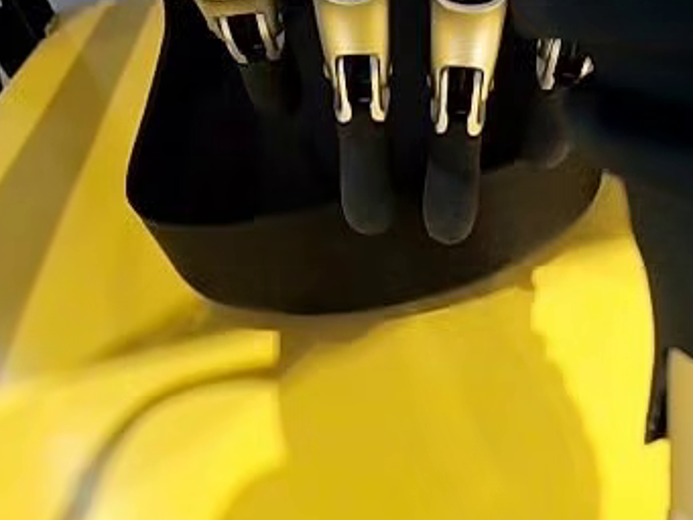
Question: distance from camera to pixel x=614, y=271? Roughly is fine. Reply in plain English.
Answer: Roughly 175 mm.

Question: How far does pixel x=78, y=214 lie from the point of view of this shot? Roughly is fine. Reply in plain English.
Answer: I'd estimate 256 mm.

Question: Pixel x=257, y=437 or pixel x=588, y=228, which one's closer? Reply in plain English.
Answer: I'd say pixel x=257, y=437.

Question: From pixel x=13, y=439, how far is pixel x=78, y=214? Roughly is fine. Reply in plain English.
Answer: Looks like 101 mm.

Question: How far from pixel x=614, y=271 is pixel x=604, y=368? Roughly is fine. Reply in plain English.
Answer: 34 mm or so.

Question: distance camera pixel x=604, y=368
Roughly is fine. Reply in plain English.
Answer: Maybe 153 mm.

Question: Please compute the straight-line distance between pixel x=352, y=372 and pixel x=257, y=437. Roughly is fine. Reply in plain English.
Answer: Just about 29 mm.

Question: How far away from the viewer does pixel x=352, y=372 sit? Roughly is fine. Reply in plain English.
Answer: The camera is 172 mm from pixel x=352, y=372.

